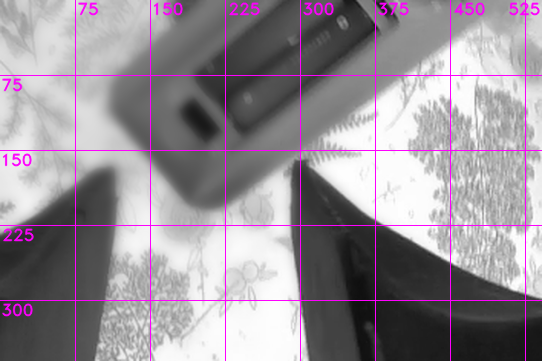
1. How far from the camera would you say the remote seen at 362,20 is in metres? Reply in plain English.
In camera coordinates, the remote seen at 362,20 has a depth of 0.146 meters.
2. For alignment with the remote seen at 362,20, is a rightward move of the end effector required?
yes
